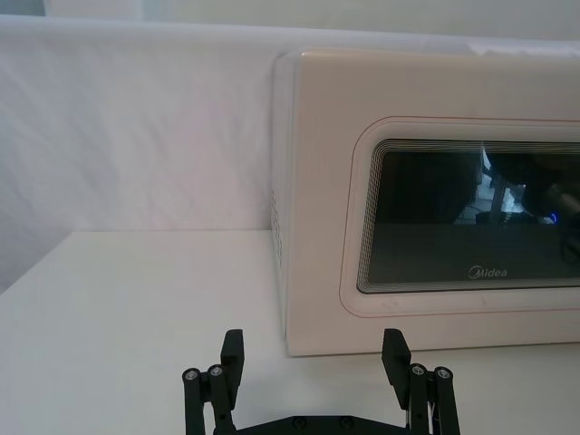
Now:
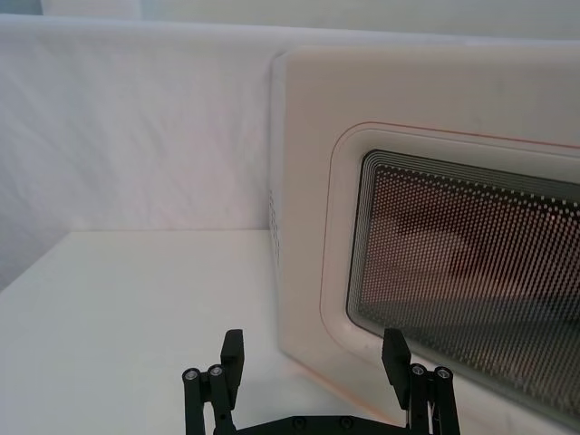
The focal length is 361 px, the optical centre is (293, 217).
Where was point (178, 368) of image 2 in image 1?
[180, 367]
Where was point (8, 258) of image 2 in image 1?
[9, 258]
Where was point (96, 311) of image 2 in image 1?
[97, 310]
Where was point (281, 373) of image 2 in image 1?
[283, 372]
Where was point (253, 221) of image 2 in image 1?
[254, 221]
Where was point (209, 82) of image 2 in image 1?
[210, 81]
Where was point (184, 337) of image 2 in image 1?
[185, 336]
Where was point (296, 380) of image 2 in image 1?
[298, 379]
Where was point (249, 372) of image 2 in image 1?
[250, 369]
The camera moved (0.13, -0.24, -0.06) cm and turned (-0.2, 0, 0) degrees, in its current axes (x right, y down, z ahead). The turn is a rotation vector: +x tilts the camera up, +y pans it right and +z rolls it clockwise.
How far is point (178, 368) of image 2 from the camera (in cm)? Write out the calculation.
Match in image 1: (180, 367)
Lens distortion: small
Corrected for the turn = (180, 367) rotated by (0.2, 0, 0) degrees = (180, 366)
Parallax in x = 180 − 178 = 2 px, too small to triangulate
Depth ≈ 30.4 cm
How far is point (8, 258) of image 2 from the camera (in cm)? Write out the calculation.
Match in image 1: (9, 258)
Lens distortion: small
Corrected for the turn = (9, 258) rotated by (0.2, 0, 0) degrees = (9, 257)
Parallax in x = 9 − 8 = 1 px, too small to triangulate
Depth ≈ 55.4 cm
